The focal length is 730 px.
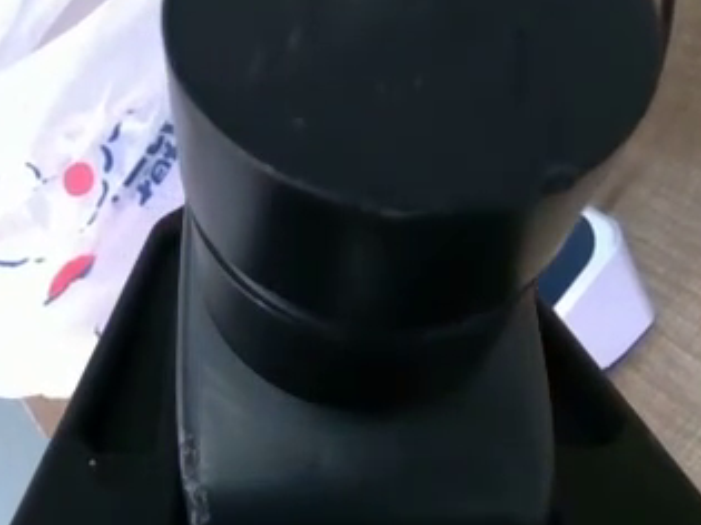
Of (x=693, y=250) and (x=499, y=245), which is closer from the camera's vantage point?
(x=499, y=245)

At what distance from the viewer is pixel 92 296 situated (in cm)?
30.8

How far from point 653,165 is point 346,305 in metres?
0.261

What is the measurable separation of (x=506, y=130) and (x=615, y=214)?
0.252 meters

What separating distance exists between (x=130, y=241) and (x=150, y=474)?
0.235 meters

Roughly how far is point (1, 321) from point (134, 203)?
9.1 cm

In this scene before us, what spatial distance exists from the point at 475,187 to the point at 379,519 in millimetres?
35

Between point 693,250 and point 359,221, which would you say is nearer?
point 359,221

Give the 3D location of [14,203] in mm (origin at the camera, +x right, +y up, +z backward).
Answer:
(-127, 23, -263)

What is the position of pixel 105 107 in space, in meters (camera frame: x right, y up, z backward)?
(-0.091, 0.058, -0.262)

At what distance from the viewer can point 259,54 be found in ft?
0.164

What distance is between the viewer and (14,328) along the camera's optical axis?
0.317 meters

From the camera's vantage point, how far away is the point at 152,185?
0.948 ft

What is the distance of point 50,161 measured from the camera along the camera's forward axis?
258mm

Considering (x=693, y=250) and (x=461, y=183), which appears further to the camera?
(x=693, y=250)

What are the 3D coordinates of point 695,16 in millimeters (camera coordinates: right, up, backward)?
(134, 97, -308)

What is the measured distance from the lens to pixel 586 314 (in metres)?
0.217

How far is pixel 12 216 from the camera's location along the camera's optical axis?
0.874ft

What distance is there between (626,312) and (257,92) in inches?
8.13

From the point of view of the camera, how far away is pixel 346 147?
4.8 centimetres

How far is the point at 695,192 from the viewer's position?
278 mm
